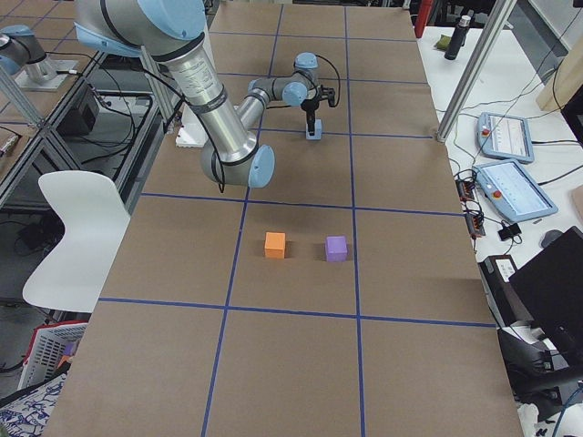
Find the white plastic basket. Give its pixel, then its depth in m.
(45, 350), 1.610 m
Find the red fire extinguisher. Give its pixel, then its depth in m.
(424, 14), 1.993 m
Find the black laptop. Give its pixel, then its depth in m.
(550, 286), 0.866 m
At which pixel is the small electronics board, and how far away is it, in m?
(473, 212), 1.298 m
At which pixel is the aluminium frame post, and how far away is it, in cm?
(499, 16), 102.0 cm
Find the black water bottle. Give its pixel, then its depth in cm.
(458, 39), 190.8 cm
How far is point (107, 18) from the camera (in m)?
0.609
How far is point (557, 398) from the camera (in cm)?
94.7
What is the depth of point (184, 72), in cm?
67.6
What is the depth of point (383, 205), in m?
1.242
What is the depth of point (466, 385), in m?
0.899
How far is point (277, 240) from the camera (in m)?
1.080
